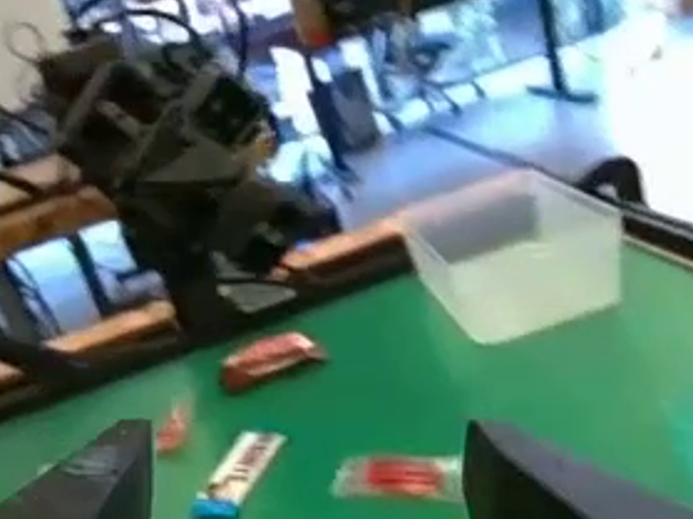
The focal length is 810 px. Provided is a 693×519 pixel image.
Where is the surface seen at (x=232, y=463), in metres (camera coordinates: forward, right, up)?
(0.513, -0.074, -0.132)

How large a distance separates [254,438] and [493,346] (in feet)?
0.58

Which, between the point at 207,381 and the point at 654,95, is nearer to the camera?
the point at 207,381

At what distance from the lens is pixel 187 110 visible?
1.673 feet

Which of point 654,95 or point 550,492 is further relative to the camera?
point 654,95

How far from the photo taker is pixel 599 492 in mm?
85

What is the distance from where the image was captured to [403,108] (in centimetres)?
326.9

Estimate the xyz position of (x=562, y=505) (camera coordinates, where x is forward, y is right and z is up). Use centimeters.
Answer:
(8.2, 2.2, -2.5)

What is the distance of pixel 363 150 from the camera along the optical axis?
322.8 centimetres

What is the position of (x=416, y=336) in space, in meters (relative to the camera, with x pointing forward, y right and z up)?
(0.620, 0.051, -0.059)

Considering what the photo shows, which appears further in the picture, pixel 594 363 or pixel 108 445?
pixel 594 363

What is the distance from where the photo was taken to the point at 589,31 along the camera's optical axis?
378.6 centimetres

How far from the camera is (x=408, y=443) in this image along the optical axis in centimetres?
48.8

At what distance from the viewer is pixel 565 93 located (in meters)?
3.78

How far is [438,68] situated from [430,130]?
0.24 metres

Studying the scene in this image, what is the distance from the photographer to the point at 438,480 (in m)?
0.45

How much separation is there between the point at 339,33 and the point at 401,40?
26.7 centimetres

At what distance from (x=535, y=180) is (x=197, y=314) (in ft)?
1.06

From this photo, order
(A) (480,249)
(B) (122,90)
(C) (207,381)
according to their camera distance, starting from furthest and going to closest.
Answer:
(A) (480,249), (C) (207,381), (B) (122,90)

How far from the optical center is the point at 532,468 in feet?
0.30

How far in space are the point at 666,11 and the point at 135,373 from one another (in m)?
3.69

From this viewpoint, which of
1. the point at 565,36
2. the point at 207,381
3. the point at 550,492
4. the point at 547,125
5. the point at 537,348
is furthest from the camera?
the point at 565,36

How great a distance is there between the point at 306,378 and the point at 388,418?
0.323 feet
